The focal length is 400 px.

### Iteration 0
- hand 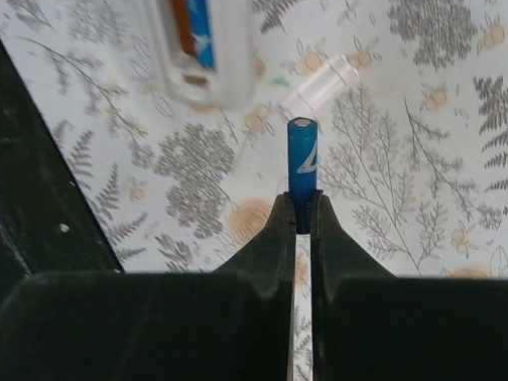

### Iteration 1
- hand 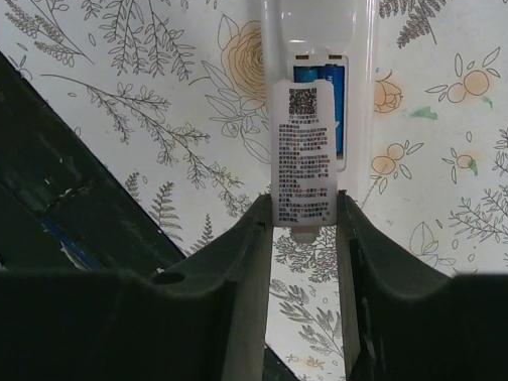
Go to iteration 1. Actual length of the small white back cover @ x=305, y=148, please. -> 0.053 m
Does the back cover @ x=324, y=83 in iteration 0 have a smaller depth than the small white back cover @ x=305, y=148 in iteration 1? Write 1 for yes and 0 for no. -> 0
